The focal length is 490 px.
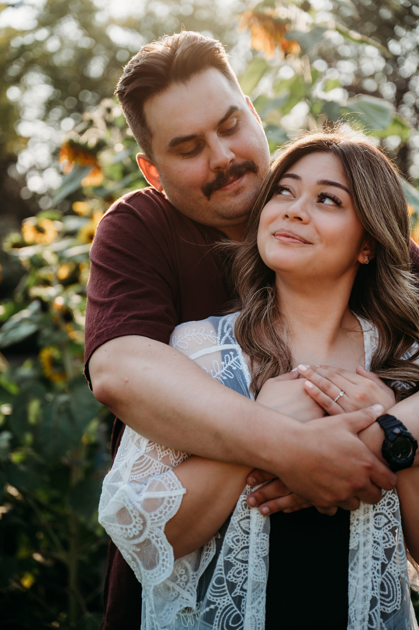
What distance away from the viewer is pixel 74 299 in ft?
8.73

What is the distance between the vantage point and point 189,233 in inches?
73.8

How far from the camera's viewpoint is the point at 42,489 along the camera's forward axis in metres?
2.71

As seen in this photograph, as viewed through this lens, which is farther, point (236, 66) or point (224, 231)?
point (236, 66)

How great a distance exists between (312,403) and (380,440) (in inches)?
7.8

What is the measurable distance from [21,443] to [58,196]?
59.9 inches

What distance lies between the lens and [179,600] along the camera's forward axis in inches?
53.4

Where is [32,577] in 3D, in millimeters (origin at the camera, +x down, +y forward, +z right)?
(1542, 2867, -1041)

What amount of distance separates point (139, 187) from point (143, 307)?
1.79 m

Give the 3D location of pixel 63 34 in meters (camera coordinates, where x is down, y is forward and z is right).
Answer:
(-8.64, 15.02, -4.49)

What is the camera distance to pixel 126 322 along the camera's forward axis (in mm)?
1423

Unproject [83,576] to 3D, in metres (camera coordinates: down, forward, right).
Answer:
(1.62, 3.03, -0.78)

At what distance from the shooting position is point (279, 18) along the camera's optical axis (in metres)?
2.66

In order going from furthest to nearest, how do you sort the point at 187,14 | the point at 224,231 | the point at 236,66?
the point at 187,14, the point at 236,66, the point at 224,231

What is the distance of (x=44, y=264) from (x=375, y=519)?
214 centimetres

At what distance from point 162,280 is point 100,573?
96.9 inches

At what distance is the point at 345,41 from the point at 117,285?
553 cm

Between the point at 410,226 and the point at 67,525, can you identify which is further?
the point at 67,525

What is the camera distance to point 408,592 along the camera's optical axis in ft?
4.74

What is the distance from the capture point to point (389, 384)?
4.92 ft

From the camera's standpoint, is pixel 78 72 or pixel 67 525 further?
pixel 78 72

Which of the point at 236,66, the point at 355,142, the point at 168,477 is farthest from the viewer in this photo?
the point at 236,66

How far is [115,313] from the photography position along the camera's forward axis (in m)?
1.46
